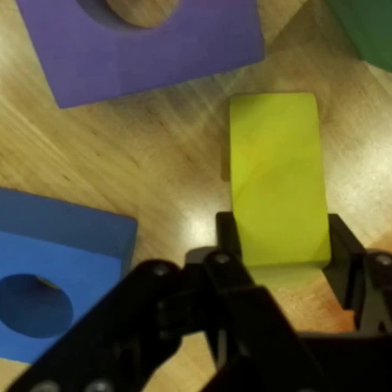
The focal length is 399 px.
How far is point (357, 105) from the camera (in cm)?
17.7
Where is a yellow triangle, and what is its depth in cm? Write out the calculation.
Position in the image: (279, 163)
Edges: (231, 192), (324, 184)
Apparent span = √((324 - 231)² + (192 - 184)²) = 93 px
Actual span ≈ 3.7 cm
Distance from the camera = focal length · actual span / apparent span = 399 · 3.7 / 93 = 15.9 cm
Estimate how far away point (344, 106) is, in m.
0.177
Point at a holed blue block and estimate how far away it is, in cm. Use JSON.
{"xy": [38, 258], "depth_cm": 17.6}
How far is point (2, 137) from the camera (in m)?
0.194
